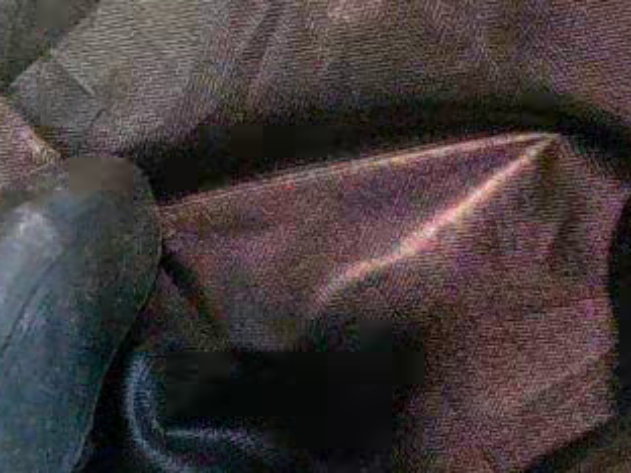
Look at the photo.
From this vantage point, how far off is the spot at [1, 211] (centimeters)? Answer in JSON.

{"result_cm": 7.7}

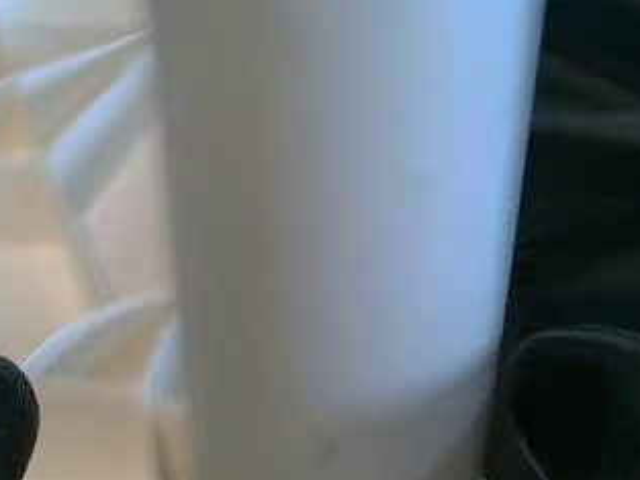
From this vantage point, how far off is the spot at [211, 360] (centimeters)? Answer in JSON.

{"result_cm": 7.8}

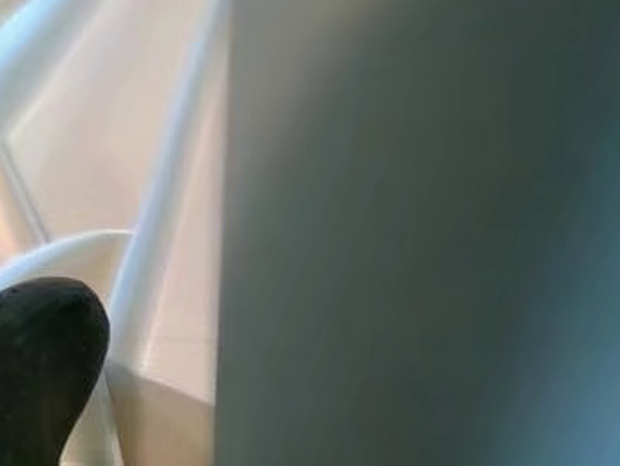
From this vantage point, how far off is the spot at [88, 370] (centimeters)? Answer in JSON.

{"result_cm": 8.7}

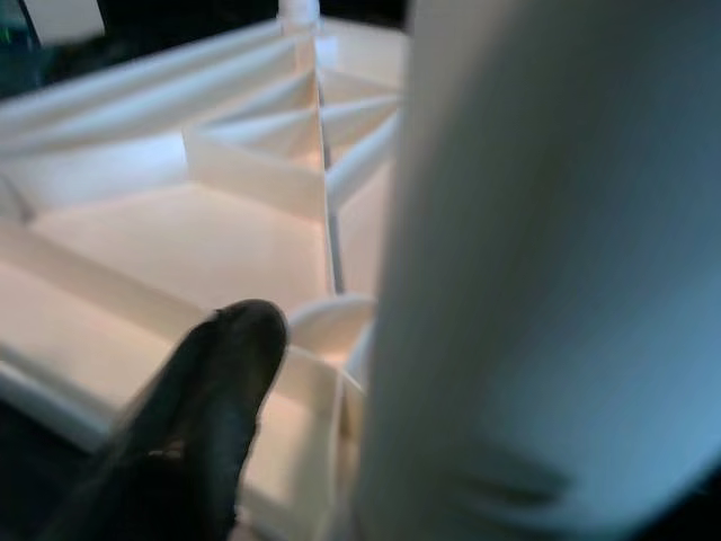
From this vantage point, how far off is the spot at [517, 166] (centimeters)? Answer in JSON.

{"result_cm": 5.8}

